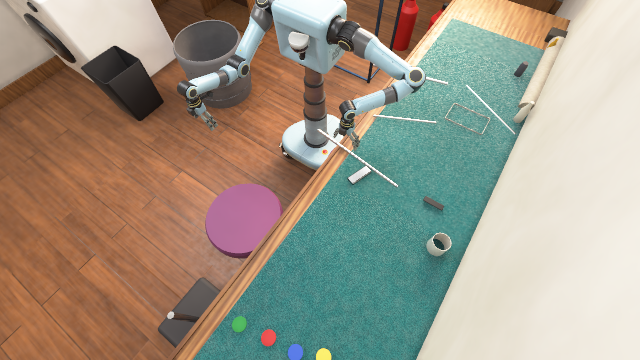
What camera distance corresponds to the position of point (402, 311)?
1.232 m

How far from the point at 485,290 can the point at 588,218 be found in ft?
1.268

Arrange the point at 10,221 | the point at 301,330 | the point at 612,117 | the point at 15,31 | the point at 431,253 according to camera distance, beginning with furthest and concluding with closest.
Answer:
the point at 15,31, the point at 10,221, the point at 431,253, the point at 301,330, the point at 612,117

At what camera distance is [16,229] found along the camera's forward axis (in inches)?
88.03

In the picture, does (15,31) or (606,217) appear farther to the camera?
(15,31)

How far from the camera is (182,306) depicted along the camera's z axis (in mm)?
1900

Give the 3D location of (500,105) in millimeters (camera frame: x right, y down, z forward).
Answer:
(1071, -442, 1759)

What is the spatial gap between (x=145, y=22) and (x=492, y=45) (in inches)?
113.00

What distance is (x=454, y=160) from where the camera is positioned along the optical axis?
1.581 metres

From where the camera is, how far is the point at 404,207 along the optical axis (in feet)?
4.777

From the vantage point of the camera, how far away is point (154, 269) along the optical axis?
6.807ft

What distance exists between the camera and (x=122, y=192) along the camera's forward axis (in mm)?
2371

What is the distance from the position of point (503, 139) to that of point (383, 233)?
89.5 centimetres

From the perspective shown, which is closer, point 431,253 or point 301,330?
point 301,330

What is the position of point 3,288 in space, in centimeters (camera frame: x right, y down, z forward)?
(-217.0, 74.4, 203.1)

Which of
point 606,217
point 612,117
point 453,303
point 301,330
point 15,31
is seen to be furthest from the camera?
point 15,31

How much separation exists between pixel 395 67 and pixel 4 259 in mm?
2925

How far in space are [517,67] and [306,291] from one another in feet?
6.246

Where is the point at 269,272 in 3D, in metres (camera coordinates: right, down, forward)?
(-0.225, 0.411, 1.318)

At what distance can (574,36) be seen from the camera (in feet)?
5.654

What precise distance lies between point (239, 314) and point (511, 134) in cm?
167.9

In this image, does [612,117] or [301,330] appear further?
[301,330]

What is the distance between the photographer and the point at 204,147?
2.568 meters
